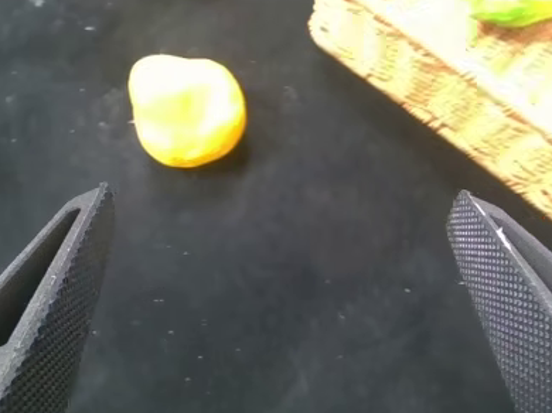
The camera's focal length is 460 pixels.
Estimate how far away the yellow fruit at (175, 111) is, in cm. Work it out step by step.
Physical size ≈ 7.1 cm
Edge pixels: (133, 111), (245, 111)
Size in pixels = 245 - 133 = 112 px
Depth = focal length · physical size / size in pixels = 460 · 7.1 / 112 = 29.2 cm
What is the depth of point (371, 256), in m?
0.30
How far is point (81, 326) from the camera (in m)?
0.10
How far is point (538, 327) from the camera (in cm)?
8.8
